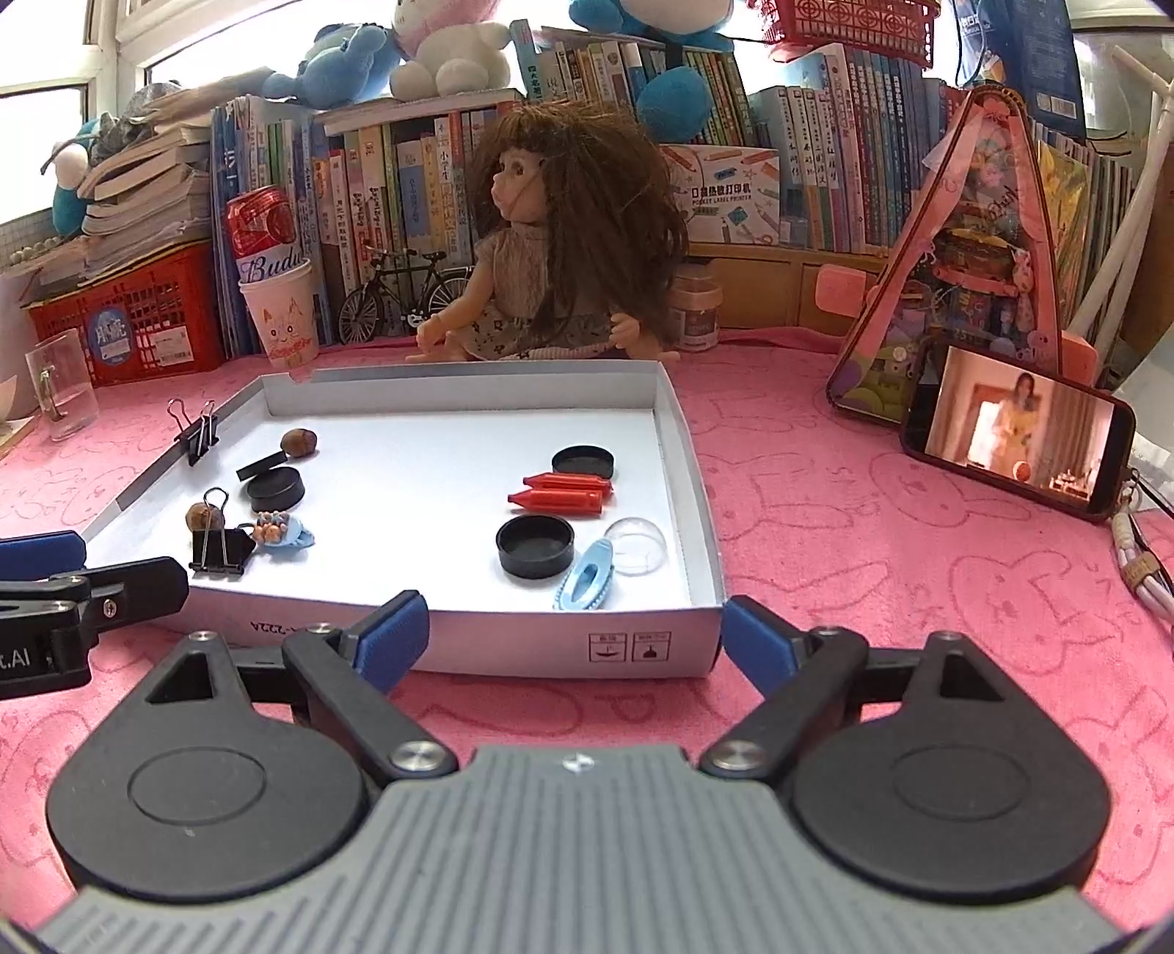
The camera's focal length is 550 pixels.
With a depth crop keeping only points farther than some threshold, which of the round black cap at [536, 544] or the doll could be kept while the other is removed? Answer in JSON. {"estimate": "the doll"}
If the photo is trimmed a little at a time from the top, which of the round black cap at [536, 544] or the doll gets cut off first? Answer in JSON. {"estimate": "the doll"}
